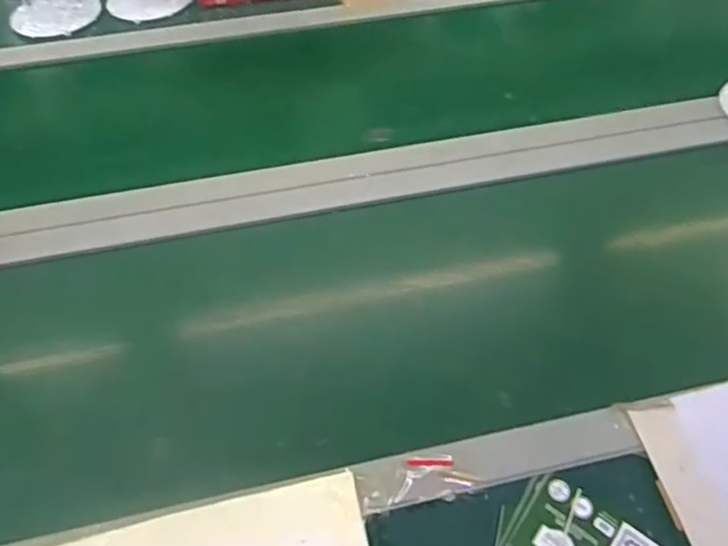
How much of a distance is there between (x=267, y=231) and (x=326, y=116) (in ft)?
0.577

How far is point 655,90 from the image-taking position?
884 mm

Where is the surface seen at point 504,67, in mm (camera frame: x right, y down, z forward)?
(203, -297, 878)

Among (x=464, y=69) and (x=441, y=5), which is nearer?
(x=464, y=69)

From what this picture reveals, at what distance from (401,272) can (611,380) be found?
28.9cm

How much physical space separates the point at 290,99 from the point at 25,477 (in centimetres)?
86.3

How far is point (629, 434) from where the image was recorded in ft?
1.793

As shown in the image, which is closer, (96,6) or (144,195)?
(144,195)

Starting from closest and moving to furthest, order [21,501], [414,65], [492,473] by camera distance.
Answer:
[492,473] < [414,65] < [21,501]

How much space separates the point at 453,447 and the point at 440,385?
6.1cm

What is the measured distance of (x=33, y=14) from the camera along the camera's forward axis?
38.84 inches

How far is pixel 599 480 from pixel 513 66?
591 millimetres

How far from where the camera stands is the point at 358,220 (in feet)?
2.551

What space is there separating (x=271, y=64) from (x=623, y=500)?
0.631 metres

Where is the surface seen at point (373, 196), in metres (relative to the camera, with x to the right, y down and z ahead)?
(0.013, -0.095, 0.767)

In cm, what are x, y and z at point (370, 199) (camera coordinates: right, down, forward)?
(0.9, -9.1, 76.9)

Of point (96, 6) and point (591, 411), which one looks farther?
point (96, 6)

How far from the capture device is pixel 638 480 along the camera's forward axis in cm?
52.8

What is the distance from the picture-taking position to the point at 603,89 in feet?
2.898

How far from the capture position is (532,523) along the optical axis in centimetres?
49.5

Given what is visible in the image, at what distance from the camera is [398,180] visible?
76.4 cm

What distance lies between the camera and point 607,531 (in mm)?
488

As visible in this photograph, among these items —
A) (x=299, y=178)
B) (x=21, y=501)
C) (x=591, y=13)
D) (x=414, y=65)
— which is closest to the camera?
(x=299, y=178)
